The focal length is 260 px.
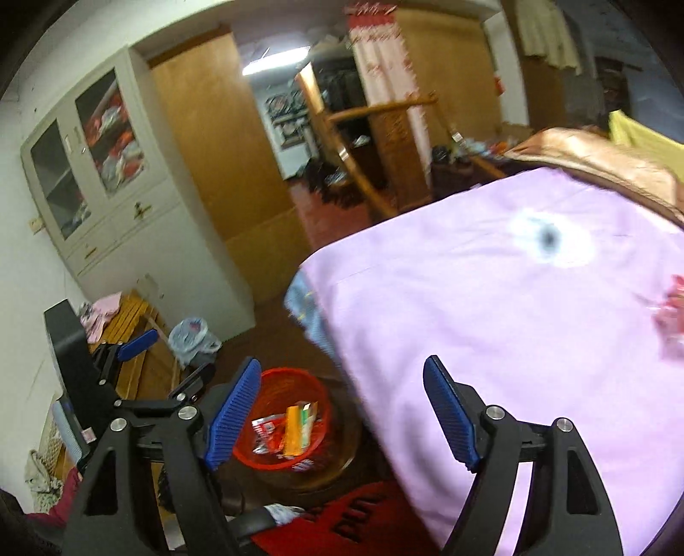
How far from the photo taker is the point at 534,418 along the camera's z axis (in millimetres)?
143

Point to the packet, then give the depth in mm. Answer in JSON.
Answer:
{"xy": [293, 429], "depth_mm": 448}

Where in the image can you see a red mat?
[342,525]

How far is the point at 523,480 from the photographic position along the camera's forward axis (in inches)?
4.33

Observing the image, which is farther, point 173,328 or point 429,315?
point 173,328

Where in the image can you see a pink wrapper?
(671,317)

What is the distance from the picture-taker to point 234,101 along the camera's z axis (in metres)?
1.144

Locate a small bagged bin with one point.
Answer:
(192, 338)

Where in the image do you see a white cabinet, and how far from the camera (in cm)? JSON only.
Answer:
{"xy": [128, 222], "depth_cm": 92.3}

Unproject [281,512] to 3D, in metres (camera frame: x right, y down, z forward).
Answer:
(-0.087, 0.311, 0.267)

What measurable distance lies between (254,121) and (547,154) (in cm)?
148.3

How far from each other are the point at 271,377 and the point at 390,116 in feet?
3.226

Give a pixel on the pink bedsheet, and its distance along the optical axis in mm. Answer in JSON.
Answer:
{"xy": [491, 307], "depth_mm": 238}

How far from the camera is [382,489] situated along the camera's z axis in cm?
31.4

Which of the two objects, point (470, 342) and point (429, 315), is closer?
point (470, 342)

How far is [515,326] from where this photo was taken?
212 mm

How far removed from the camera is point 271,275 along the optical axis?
180.7 cm

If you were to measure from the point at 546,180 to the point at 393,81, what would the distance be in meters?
1.491

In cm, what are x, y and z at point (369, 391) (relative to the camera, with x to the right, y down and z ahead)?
(2.2, 8.4, 21.1)

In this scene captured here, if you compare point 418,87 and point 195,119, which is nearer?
point 195,119

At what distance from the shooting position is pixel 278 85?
3.769 m

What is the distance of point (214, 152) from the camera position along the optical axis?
1.273m

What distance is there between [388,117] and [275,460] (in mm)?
1136
